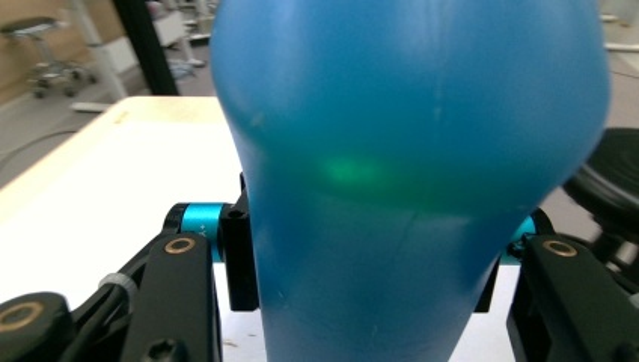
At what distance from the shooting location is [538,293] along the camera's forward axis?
0.200ft

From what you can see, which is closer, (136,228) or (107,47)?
(136,228)

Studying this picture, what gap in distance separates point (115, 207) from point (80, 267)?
0.07m

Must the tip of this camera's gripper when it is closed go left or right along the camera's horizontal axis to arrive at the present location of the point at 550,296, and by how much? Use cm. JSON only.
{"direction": "right", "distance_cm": 3.1}

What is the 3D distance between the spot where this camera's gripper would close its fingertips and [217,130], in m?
0.36

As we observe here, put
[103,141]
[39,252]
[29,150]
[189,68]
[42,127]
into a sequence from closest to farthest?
[39,252] → [103,141] → [29,150] → [42,127] → [189,68]

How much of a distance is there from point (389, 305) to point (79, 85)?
2716 millimetres

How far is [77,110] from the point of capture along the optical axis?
1888 mm

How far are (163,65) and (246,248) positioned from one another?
136.0cm

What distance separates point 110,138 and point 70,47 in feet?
8.21

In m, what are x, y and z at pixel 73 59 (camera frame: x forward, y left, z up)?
(2.287, 1.739, 0.854)

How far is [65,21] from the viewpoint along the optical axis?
2190 mm

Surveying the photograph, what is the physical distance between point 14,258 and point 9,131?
2036mm

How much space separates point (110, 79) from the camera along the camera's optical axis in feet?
5.89

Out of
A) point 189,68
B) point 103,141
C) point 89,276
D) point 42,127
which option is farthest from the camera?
point 189,68

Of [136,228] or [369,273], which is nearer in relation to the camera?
[369,273]

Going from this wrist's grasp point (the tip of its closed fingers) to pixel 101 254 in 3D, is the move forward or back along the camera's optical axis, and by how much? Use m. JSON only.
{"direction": "forward", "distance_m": 0.169}

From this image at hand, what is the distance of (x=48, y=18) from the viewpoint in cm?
209.4

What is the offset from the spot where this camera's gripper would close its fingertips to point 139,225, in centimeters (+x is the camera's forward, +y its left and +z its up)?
(19.3, 18.0, -3.5)

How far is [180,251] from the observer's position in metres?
0.07

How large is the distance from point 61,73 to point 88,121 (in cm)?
62.3

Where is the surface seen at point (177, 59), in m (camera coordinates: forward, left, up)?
(2.446, 1.072, 0.910)

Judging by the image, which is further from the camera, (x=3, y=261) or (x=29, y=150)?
(x=29, y=150)

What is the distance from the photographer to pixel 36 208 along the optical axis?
33.4 cm

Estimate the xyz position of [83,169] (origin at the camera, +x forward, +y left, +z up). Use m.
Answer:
(0.382, 0.278, 0.013)

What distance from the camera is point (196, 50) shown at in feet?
8.79

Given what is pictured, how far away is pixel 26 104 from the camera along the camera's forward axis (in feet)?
6.51
